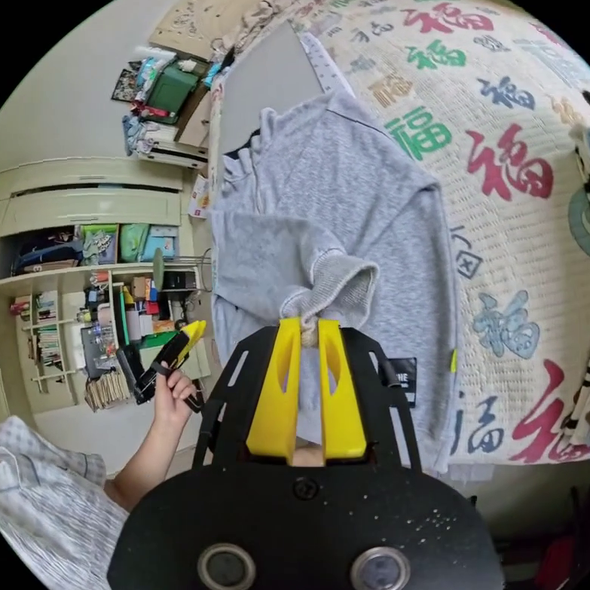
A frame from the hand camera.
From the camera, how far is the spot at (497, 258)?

That's 23.8 cm.

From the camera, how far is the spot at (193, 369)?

That's 261.4 cm.

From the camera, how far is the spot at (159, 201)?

That's 267.9 cm.

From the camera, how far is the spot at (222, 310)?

That's 73.9 cm.

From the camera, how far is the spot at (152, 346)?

That's 248.4 cm.

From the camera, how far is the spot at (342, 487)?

That's 3.9 cm.

